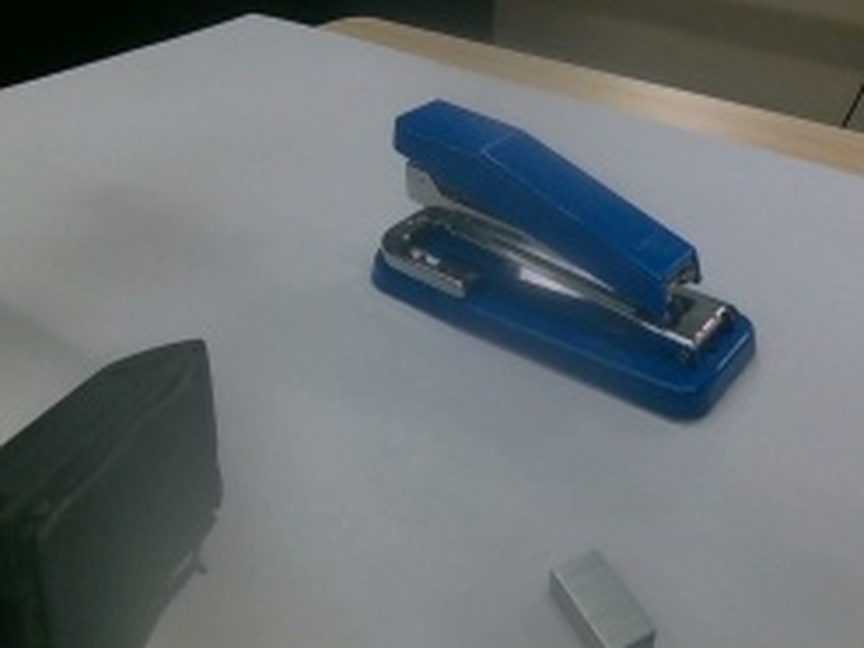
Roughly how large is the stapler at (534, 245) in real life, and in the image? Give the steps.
True size ≈ 13.0 cm
Edges: (406, 190), (753, 340)
Size in the image = √((753 - 406)² + (340 - 190)²) = 378 px
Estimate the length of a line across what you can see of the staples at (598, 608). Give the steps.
True size ≈ 1.5 cm
Edges: (573, 627), (627, 588)
Size in the image = √((627 - 573)² + (627 - 588)²) = 67 px
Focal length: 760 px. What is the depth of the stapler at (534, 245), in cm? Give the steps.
Depth = focal length × true size / size in the image = 760 × 13.0 / 378 = 26.1 cm
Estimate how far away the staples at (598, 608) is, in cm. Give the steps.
Depth = focal length × true size / size in the image = 760 × 1.5 / 67 = 17.0 cm
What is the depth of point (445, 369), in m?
0.24
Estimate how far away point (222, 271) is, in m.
0.29
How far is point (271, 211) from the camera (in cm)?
32.9
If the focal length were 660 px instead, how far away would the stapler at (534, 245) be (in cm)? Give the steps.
Depth = focal length × true size / size in the image = 660 × 13.0 / 378 = 22.7 cm
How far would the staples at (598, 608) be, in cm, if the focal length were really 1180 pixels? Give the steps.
Depth = focal length × true size / size in the image = 1180 × 1.5 / 67 = 26.4 cm
